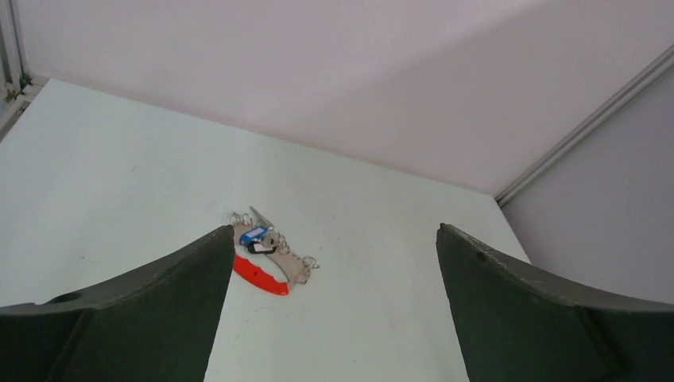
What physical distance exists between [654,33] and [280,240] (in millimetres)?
877

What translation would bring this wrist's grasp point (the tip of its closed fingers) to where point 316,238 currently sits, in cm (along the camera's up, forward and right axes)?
(-6.5, 47.0, -3.9)

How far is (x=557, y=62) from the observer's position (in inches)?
28.61

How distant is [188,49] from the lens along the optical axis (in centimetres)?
58.5

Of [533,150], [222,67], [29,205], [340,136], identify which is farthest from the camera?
[533,150]

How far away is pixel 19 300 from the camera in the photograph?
370 millimetres

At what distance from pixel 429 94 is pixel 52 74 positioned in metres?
0.703

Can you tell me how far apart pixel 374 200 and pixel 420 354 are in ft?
1.071

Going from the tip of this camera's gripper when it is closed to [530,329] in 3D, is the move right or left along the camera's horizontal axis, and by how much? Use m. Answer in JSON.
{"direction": "right", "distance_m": 0.045}

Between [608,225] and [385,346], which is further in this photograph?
[608,225]

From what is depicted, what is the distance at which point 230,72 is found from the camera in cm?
62.6

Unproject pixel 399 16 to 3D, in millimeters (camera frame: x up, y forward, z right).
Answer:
(308, 599, 106)

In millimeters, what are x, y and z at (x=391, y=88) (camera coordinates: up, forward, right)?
(212, 707, 108)

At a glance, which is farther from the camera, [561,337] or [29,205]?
[29,205]

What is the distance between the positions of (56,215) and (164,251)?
0.459ft

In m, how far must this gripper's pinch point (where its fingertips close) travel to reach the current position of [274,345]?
0.378

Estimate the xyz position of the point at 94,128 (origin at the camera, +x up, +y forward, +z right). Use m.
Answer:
(0.102, 0.550, -0.398)

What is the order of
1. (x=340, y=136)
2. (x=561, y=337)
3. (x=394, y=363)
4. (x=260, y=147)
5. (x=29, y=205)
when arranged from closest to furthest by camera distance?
(x=561, y=337) → (x=29, y=205) → (x=394, y=363) → (x=260, y=147) → (x=340, y=136)

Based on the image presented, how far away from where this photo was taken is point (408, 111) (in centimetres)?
75.9

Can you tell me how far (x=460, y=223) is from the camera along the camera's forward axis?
86.1 cm

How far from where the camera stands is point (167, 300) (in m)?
0.091

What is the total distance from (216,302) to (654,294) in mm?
912

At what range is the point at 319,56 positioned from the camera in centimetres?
63.2

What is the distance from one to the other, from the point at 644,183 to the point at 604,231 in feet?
0.443

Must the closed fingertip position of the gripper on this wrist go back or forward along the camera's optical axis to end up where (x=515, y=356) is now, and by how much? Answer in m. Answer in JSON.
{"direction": "back", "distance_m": 0.065}

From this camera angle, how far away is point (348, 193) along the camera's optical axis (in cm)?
74.0

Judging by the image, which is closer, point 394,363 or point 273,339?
point 273,339
